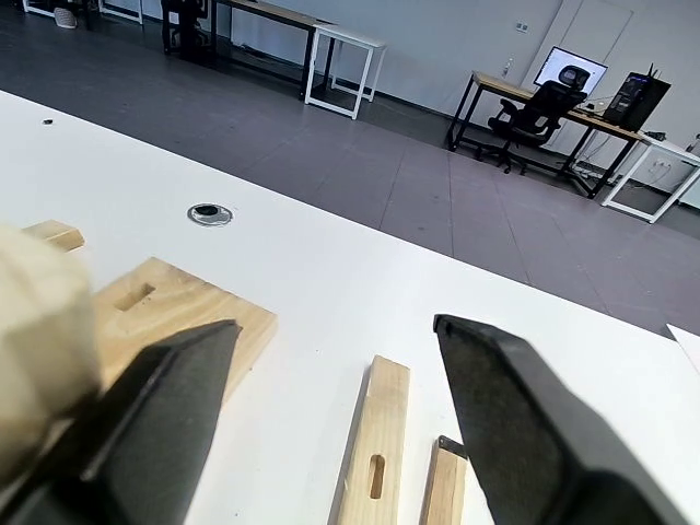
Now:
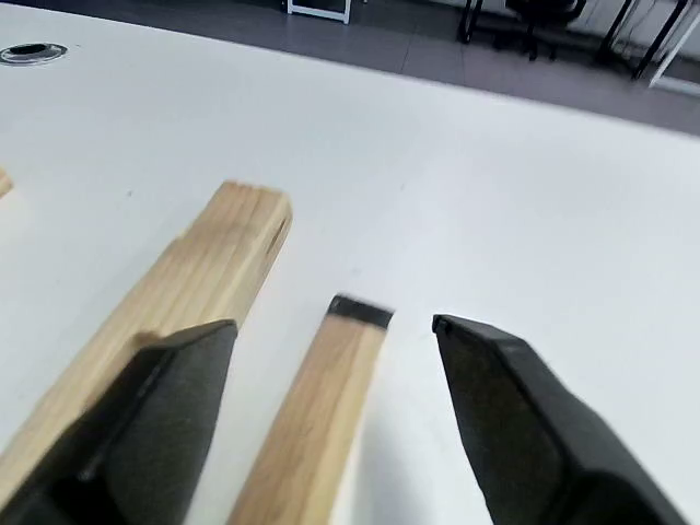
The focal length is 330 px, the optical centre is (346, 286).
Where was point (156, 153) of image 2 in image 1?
[323, 317]
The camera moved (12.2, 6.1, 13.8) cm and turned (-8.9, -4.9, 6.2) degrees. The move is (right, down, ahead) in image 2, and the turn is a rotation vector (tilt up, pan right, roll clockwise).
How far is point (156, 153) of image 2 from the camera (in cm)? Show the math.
Match in image 1: (323, 317)
Lens distortion: small
Without the rotation = (323, 317) rotated by (8.9, 4.9, -6.2) degrees = (352, 266)
Parallax in x = 352 − 156 = 196 px
Pixels from centre = 352 − 346 = 6 px
Depth = (focal length × move right − pixels from centre × move ahead) / parallax = (330 × 12.2 − 6 × 13.8) / 196 = (4026 − 82.8) / 196 = 3943.2 / 196 = 20.1 cm
